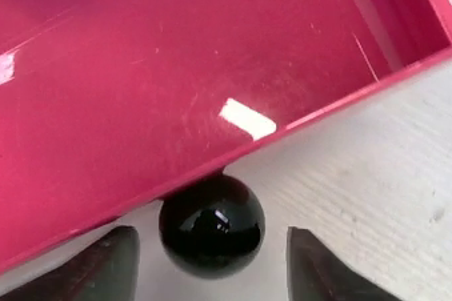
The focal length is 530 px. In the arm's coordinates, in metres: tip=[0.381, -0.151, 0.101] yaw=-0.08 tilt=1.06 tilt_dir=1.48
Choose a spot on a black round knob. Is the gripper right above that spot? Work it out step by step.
Black round knob: at (210, 221)
Going straight down, the gripper lands at: (209, 239)
Error right in the picture ~ 0.001 m
Error up in the picture ~ 0.006 m
Picture right, in the arm's axes = (cos(yaw), sin(yaw)) = (cos(-0.08), sin(-0.08)) = (0.997, -0.080)
Picture up, in the arm's axes = (-sin(yaw), cos(yaw)) = (0.080, 0.997)
Move = error right * picture right + error up * picture up = 0.001 * (0.997, -0.080) + 0.006 * (0.080, 0.997) = (0.001, 0.006) m
New position = tip + move = (0.381, -0.151) + (0.001, 0.006) = (0.382, -0.145) m
Distance to move = sqrt(0.001**2 + 0.006**2) = 0.006 m
Lined up (within 0.02 m)? 0.006 < 0.02, so yes
